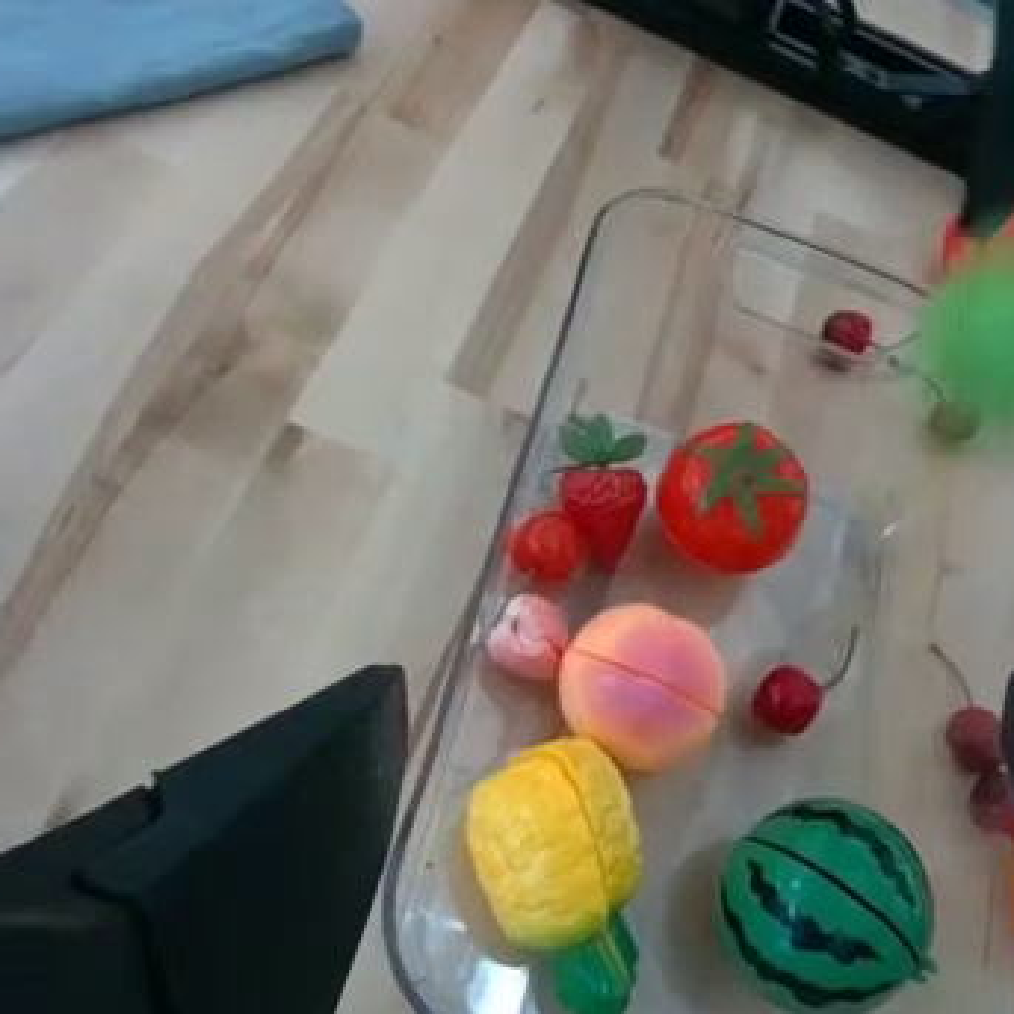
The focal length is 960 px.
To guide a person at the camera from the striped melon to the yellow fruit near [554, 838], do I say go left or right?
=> Left
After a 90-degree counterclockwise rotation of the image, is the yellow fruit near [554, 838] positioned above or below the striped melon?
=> Below
